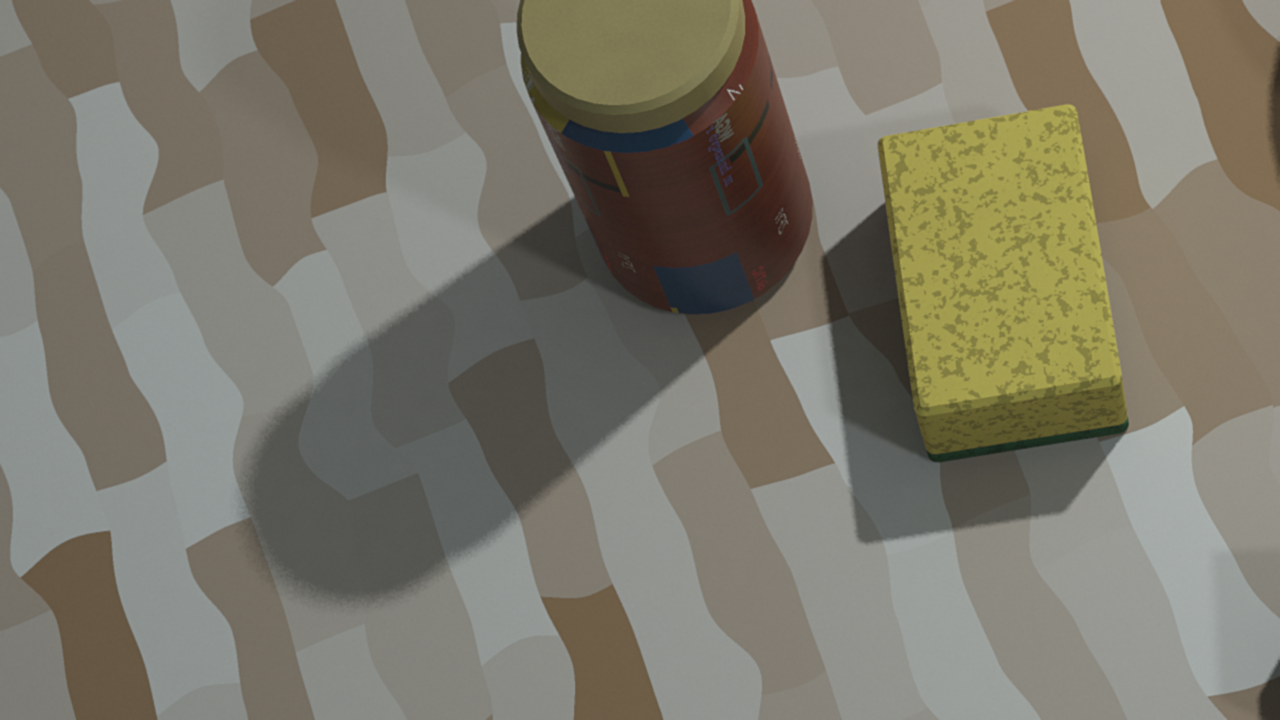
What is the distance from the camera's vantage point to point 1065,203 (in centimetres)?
102.3

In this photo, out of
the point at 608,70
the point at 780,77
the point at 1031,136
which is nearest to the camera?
the point at 608,70

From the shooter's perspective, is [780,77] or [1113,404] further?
[780,77]

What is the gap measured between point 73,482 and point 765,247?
0.236 metres

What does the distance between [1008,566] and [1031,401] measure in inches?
2.10

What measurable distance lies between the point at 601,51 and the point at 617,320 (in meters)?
0.140

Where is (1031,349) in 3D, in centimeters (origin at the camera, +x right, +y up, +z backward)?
(11.5, 0.3, -100.6)

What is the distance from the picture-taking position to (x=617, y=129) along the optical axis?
0.962 m

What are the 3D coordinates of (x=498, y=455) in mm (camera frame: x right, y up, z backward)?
(-44, -30, -1068)

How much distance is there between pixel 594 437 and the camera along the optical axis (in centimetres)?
106.4

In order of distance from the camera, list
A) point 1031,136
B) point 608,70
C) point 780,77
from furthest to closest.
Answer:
point 780,77 → point 1031,136 → point 608,70

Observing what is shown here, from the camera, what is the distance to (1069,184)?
1.025 meters

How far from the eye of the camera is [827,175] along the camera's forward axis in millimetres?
1086

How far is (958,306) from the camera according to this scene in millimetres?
1016

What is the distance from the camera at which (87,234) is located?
3.702 ft

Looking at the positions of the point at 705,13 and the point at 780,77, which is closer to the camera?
the point at 705,13

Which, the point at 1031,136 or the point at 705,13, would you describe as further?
the point at 1031,136

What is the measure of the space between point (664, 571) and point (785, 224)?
11.3 centimetres

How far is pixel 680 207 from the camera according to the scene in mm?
1001

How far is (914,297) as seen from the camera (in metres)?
1.020

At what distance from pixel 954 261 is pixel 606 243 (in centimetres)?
10.7

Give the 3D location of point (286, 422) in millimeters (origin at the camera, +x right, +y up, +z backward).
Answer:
(-113, -20, -1087)

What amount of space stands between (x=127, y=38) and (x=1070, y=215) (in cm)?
33.8
